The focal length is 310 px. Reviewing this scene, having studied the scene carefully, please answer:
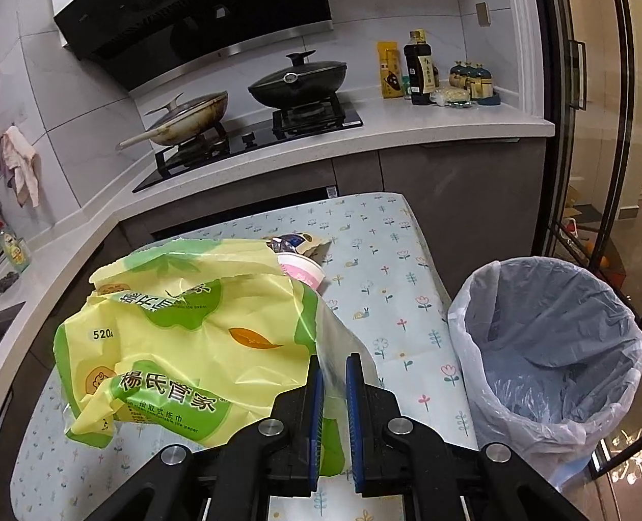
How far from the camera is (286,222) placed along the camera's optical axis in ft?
1.905

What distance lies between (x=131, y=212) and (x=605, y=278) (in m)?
1.366

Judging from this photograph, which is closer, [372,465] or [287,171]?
[372,465]

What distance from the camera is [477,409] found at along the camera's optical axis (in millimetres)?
233

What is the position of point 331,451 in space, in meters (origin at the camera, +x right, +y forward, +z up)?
(0.004, 0.109, -0.075)

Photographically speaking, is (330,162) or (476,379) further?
(330,162)

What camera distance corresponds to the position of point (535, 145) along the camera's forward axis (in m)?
0.698

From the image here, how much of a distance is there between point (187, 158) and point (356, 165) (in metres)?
0.588

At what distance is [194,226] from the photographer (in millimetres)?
876

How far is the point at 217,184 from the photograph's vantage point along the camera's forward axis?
78.7cm

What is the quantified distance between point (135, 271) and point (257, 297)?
0.073 metres

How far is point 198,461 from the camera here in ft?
0.207

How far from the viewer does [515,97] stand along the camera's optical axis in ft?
2.491

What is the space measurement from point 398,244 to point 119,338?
0.385 meters

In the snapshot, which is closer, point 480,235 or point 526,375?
point 526,375

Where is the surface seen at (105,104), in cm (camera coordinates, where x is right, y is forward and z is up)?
(-85.3, 92.4, 63.8)

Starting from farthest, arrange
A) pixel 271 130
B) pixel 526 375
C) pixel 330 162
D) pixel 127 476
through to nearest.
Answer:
pixel 271 130 > pixel 330 162 > pixel 526 375 > pixel 127 476

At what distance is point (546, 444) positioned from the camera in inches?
7.42

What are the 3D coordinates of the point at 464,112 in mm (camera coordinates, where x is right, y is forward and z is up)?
(410, 783, 442)

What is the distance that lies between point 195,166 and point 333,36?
0.736 metres

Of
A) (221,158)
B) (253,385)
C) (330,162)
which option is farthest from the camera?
(221,158)

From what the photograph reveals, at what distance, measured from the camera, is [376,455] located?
0.065 meters

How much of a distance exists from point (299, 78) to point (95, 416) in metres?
0.884
